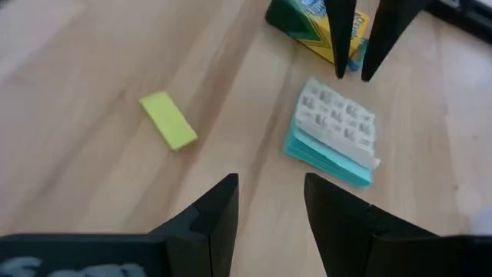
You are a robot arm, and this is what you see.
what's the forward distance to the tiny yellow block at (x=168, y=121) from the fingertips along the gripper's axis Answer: Approximately 7.4 centimetres.
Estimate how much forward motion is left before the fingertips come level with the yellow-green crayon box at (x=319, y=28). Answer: Approximately 17.3 centimetres.
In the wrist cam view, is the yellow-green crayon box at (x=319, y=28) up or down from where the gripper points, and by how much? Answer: Up by 7.3 centimetres.
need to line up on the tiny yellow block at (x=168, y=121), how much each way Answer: Left by 6.7 centimetres and up by 0.6 centimetres.
